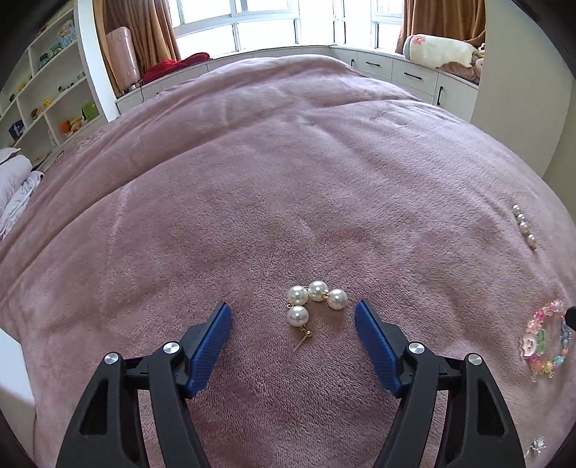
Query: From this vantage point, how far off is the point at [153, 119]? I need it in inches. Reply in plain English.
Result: The point at [153, 119] lies at roughly 12.3 in from the camera.
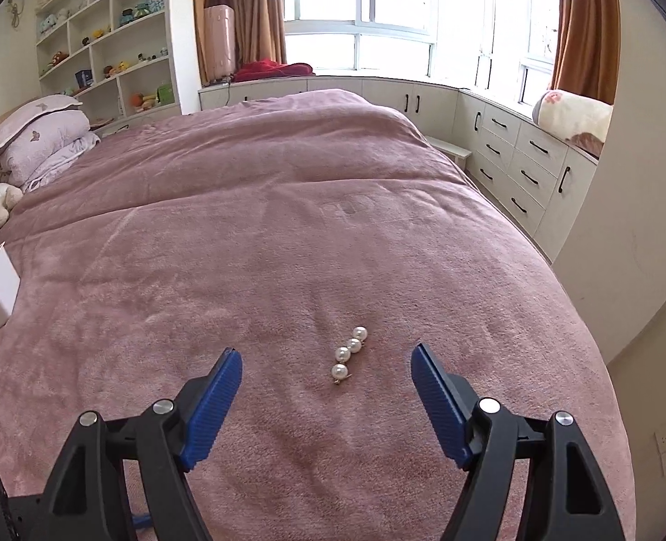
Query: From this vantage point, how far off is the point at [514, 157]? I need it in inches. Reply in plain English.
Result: The point at [514, 157] lies at roughly 46.1 in from the camera.
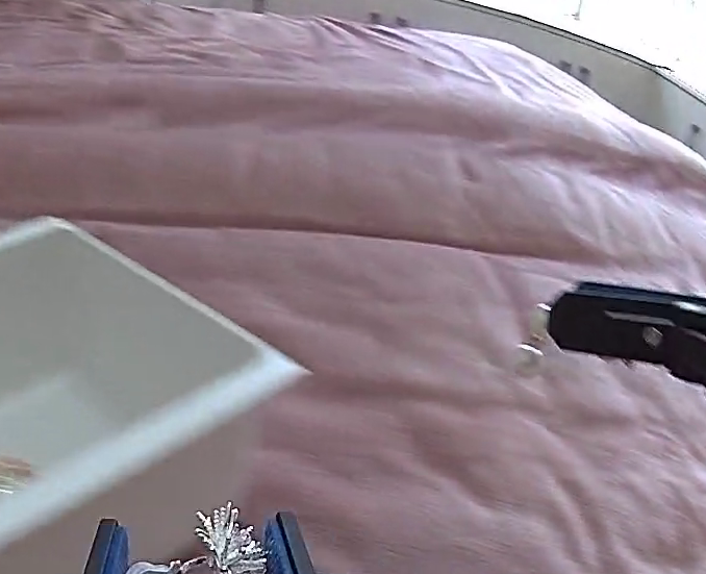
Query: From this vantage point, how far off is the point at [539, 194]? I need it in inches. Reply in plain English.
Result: The point at [539, 194] lies at roughly 25.8 in from the camera.
